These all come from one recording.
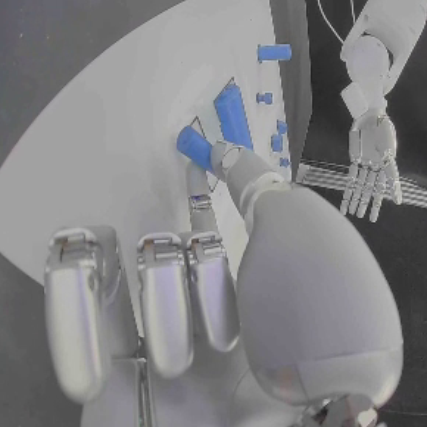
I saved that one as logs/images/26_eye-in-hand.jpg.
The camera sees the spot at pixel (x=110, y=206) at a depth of 111 mm.
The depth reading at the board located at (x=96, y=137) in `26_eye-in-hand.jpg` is 99 mm.
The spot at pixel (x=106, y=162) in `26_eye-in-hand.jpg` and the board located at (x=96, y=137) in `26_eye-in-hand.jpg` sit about 13 mm from each other.
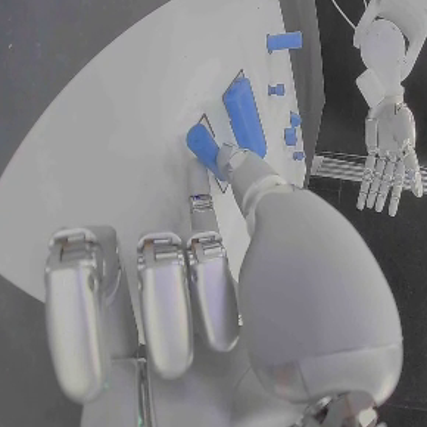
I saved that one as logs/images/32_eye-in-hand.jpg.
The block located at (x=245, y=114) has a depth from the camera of 148 mm.
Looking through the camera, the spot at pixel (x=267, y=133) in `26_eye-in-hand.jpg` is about 289 mm away.
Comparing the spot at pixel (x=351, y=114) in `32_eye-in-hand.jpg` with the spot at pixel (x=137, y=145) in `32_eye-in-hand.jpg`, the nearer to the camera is the spot at pixel (x=137, y=145) in `32_eye-in-hand.jpg`.
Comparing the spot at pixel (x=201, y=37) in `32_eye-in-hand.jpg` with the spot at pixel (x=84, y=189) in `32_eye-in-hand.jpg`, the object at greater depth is the spot at pixel (x=201, y=37) in `32_eye-in-hand.jpg`.
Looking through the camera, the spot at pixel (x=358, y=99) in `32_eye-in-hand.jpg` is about 653 mm away.
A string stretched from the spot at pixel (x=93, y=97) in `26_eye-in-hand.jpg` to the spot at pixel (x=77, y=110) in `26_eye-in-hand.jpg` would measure 11 mm.
